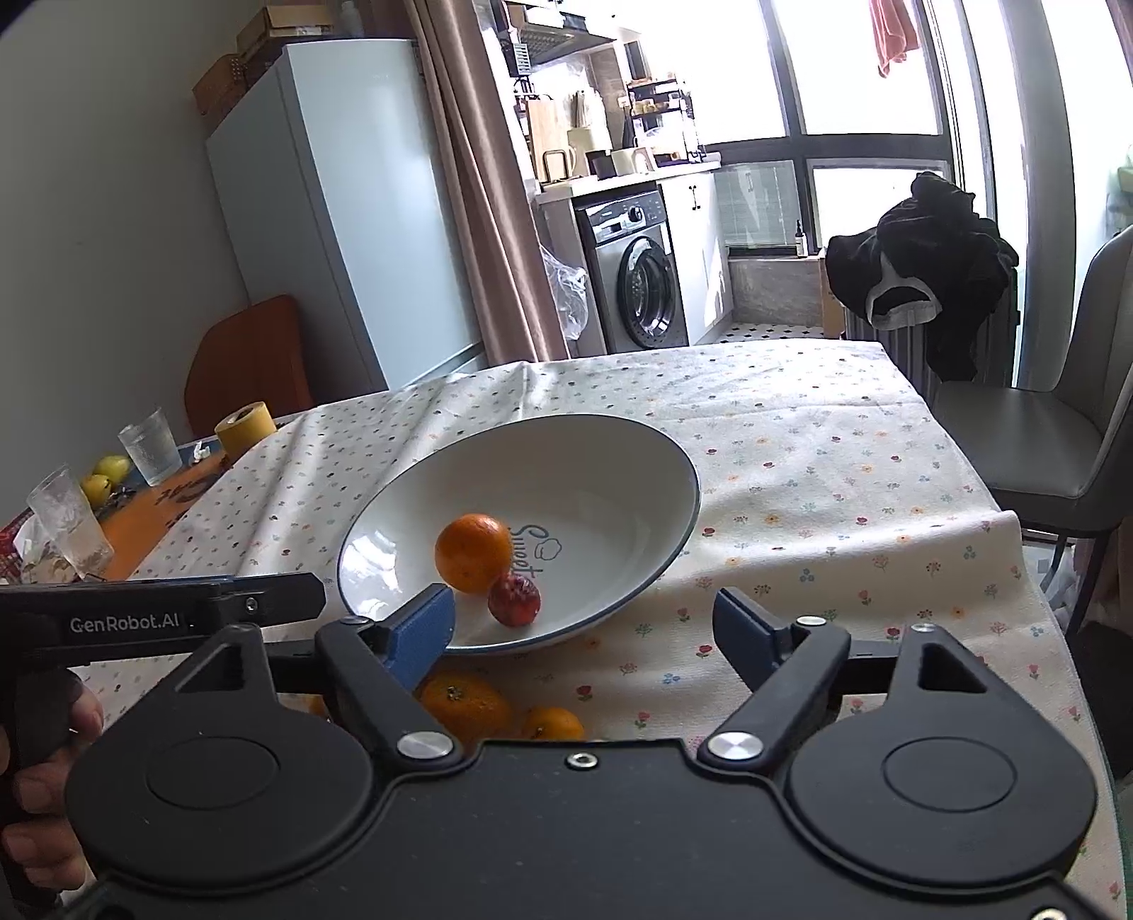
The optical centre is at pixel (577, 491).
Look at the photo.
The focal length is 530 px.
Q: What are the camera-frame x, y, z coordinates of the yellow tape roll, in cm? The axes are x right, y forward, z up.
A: -42.5, 57.5, 5.0
